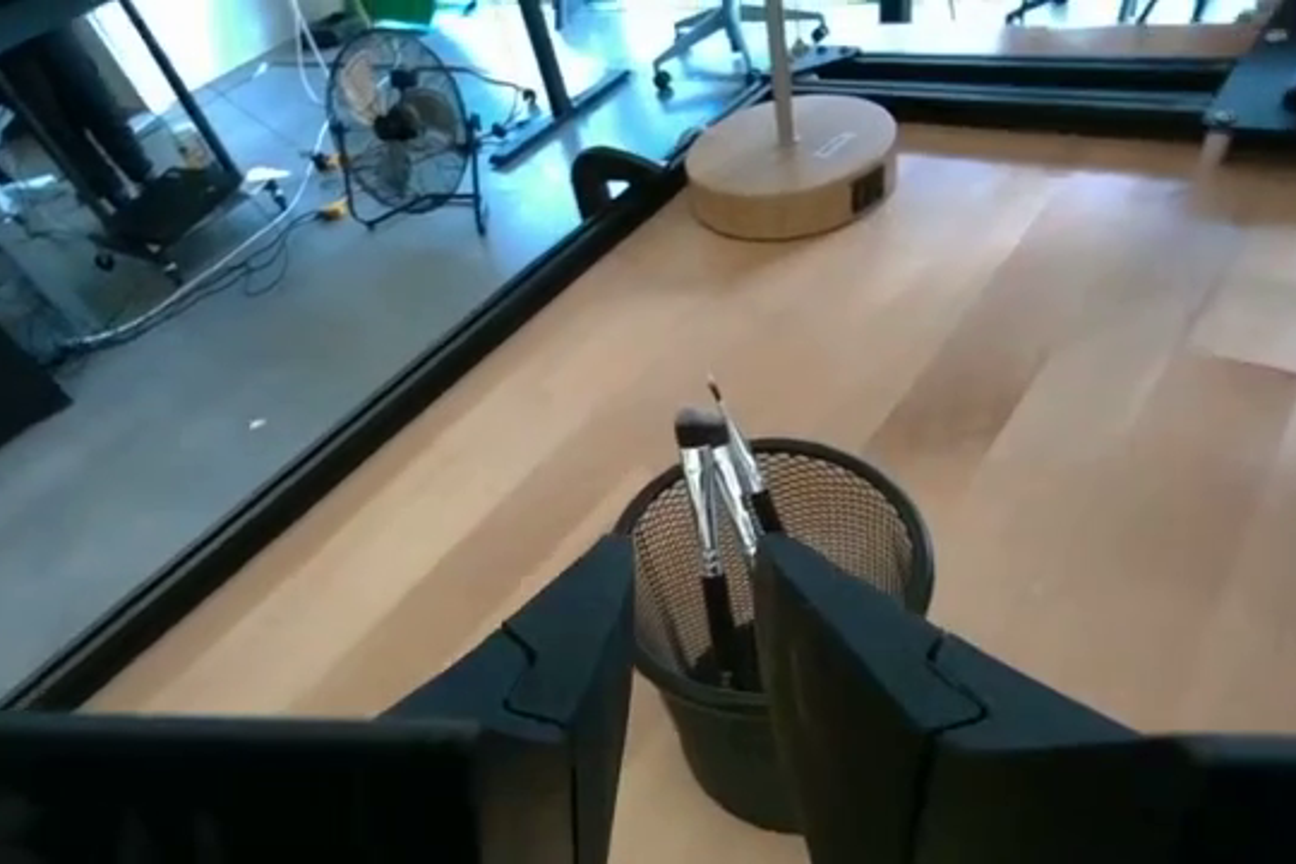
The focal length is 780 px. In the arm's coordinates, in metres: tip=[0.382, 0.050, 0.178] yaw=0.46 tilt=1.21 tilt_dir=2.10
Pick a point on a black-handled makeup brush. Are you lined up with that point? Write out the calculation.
Black-handled makeup brush: pixel (702, 433)
Going straight down, the gripper lands: below the image
Offset right in the image ≈ 0.005 m
Offset up in the image ≈ 0.111 m
Image right, in the arm's axes = (cos(yaw), sin(yaw)) = (cos(0.46), sin(0.46)) = (0.896, 0.444)
Image up, in the arm's axes = (-sin(yaw), cos(yaw)) = (-0.444, 0.896)
Move = offset right · image right + offset up · image up = 0.005 · (0.896, 0.444) + 0.111 · (-0.444, 0.896) = (-0.045, 0.102) m
New position = tip + move = (0.382, 0.050) + (-0.045, 0.102) = (0.337, 0.152) m
Distance to move = √((-0.045)² + 0.102²) = 0.111 m
Lined up (within 0.02 m)? 0.111 ≥ 0.02, so no
